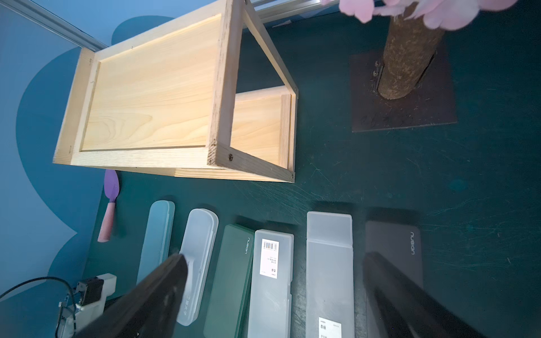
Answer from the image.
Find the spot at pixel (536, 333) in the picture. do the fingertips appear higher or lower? higher
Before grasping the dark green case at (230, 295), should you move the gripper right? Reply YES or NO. NO
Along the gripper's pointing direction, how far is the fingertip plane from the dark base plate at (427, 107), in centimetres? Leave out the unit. 24.1
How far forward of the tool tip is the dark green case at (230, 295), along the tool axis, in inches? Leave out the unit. 6.0
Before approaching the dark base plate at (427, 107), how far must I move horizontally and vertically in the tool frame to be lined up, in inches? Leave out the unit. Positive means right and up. [+9.6, +1.1]
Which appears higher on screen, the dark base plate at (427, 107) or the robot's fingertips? the dark base plate at (427, 107)
